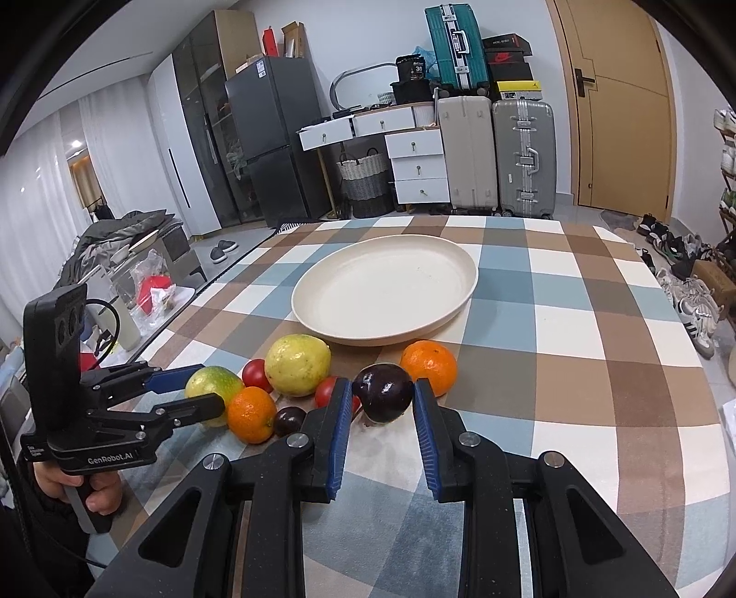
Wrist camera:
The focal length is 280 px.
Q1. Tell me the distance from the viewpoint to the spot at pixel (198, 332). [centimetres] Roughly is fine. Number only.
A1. 33

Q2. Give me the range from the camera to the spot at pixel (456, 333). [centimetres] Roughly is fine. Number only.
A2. 24

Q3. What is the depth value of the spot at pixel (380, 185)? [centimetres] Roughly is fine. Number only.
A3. 174

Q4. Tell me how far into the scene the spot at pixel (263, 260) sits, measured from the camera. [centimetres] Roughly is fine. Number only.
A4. 47

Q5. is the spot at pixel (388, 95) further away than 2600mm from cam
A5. No

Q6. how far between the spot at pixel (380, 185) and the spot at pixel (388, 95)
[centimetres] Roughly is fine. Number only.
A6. 66

